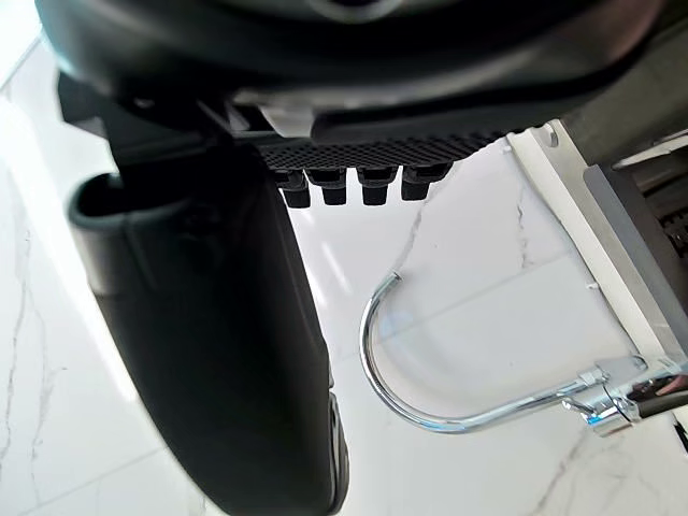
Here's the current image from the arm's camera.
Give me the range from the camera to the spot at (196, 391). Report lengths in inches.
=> 2.1 inches from the camera.
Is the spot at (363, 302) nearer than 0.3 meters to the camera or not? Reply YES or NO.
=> NO
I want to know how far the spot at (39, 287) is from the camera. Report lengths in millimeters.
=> It's 650 millimeters away.
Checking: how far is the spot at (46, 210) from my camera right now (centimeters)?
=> I'd say 64.1 centimeters.
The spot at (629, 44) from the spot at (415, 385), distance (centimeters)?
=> My estimate is 45.6 centimeters.
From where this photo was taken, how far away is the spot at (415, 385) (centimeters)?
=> I'd estimate 46.1 centimeters.
